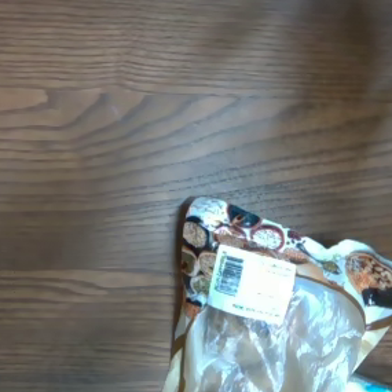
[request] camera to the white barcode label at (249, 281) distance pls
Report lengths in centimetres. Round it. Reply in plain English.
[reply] The camera sees the white barcode label at (249, 281) at a depth of 27 centimetres.
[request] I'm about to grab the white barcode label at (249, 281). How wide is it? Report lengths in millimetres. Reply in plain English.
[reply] The real width of the white barcode label at (249, 281) is roughly 49 millimetres.
